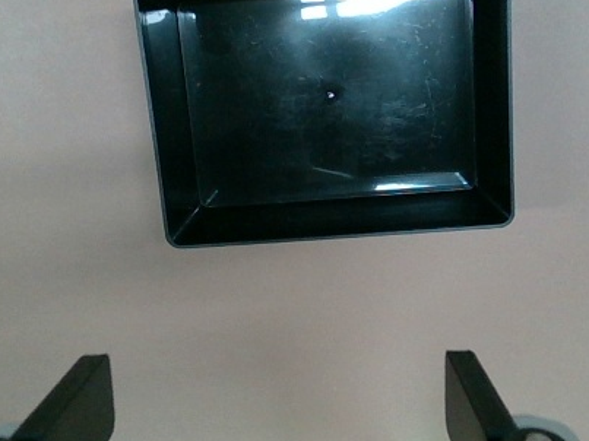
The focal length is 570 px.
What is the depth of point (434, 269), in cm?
63.3
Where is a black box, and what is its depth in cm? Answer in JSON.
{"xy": [161, 110], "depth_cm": 52.9}
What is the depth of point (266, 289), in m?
0.646
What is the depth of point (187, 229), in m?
0.559
